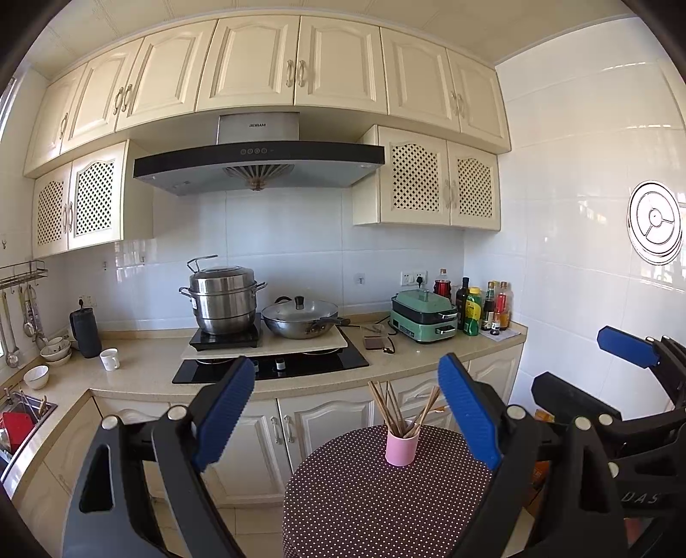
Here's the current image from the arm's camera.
(1) Would point (478, 140) be farther from the viewpoint than point (381, 316)?
Solution: no
(2) Relative to the camera, is point (419, 193) farther off than point (307, 397)?
Solution: yes
(3) Which is further off, point (377, 502) or point (478, 351)?
Solution: Farther: point (478, 351)
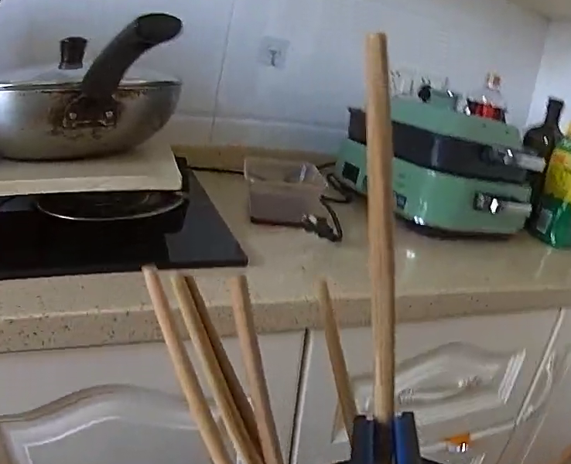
(4) Would point (464, 386) be farther from the viewpoint than point (3, 431)?
Solution: yes
(5) Relative to the camera, is point (158, 370) farther off than point (524, 120)?
Solution: no
(6) Which is further off, point (549, 51) or point (213, 191)?
Solution: Farther: point (549, 51)
